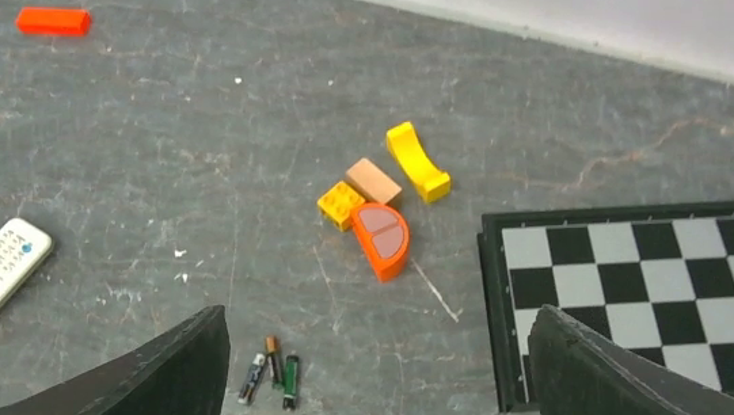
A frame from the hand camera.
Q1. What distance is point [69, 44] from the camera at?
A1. Maybe 0.672 m.

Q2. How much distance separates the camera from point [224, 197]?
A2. Maybe 0.558 m.

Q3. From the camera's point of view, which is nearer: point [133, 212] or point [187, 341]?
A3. Point [187, 341] is nearer.

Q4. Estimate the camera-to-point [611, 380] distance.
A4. I'd say 0.093 m.

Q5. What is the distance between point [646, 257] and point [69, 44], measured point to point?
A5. It's about 0.632 m.

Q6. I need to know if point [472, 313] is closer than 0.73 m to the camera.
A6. yes

